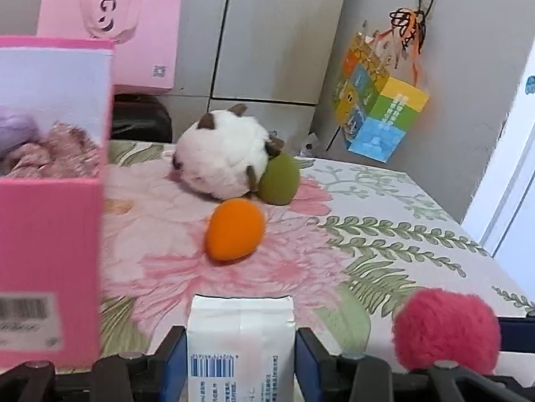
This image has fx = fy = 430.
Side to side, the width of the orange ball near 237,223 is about 38 millimetres.
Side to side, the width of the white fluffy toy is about 78 millimetres.
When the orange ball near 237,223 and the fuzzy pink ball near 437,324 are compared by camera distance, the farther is the orange ball.
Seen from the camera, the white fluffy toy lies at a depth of 340 millimetres.
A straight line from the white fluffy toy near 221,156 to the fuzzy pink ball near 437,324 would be 218 millimetres long.
